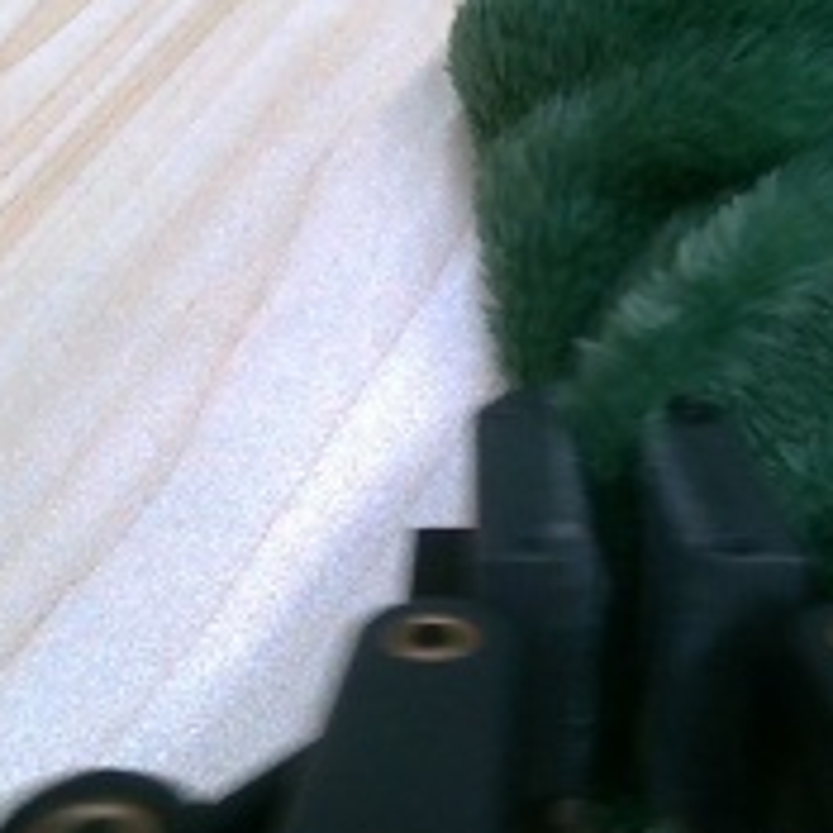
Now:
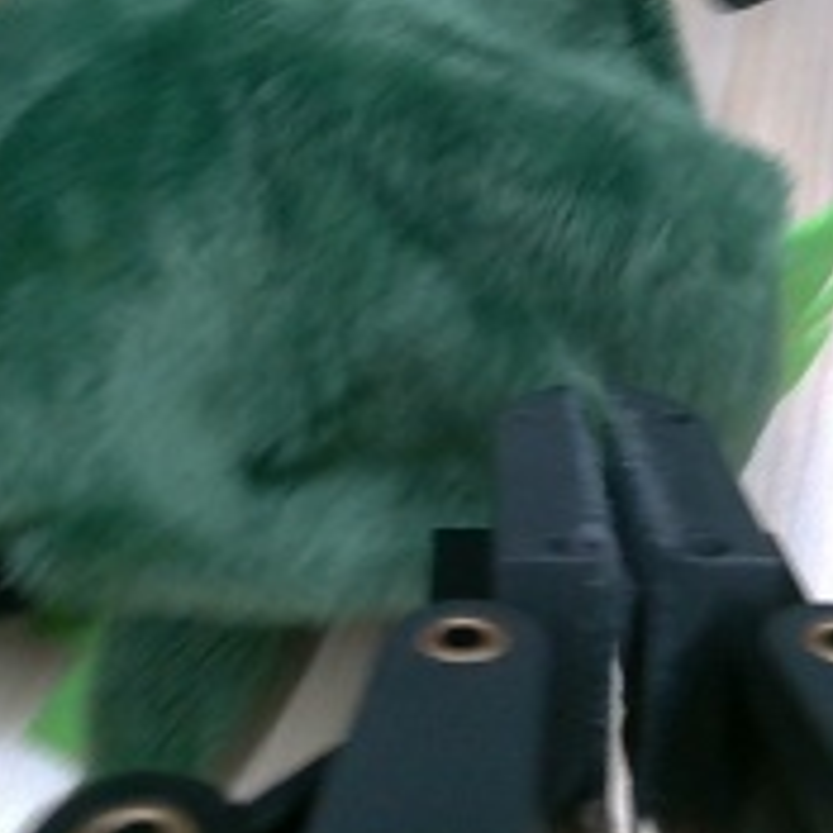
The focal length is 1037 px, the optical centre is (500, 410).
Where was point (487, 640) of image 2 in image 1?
on the gripper
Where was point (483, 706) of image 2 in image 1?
on the gripper
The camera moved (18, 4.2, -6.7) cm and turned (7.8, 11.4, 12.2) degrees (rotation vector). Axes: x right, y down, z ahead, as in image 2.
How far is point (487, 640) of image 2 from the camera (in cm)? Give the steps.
Match in image 1: it moves with the camera, so can't triangulate
Estimated depth ≈ 7.3 cm
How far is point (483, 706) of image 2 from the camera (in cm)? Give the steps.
Match in image 1: it moves with the camera, so can't triangulate
Estimated depth ≈ 6.5 cm
